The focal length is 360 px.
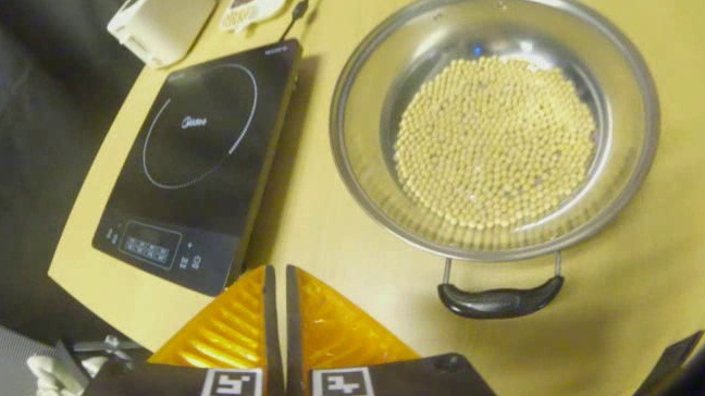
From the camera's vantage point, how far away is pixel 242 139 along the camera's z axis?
1.149 ft

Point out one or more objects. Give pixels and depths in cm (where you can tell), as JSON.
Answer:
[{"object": "shiny round steel pot", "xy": [495, 118], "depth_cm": 30.5}, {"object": "flat black induction cooktop", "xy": [201, 151], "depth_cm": 36.5}, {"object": "toaster", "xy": [160, 11], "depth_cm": 47.9}, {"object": "yellow wooden table", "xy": [688, 56]}]

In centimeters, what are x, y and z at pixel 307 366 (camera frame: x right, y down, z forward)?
(-0.9, 5.5, 8.9)

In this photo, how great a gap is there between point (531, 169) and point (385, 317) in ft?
0.606

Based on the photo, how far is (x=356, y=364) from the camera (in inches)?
3.59

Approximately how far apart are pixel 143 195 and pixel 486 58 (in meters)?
0.435

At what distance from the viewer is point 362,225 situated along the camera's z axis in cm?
32.7

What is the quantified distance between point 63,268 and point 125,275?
0.209 metres

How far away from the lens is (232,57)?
41.5 centimetres

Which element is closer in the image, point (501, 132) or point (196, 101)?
point (501, 132)

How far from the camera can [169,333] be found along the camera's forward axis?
0.354 meters

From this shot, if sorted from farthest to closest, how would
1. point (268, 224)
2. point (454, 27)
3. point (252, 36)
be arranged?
point (252, 36)
point (268, 224)
point (454, 27)

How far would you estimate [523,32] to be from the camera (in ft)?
0.929

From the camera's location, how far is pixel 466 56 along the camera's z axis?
0.327 m

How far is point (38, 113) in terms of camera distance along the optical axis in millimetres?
552

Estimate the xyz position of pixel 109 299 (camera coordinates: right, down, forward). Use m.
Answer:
(-0.334, 0.192, 0.403)

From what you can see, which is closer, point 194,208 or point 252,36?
point 194,208

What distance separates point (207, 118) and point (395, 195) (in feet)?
0.831
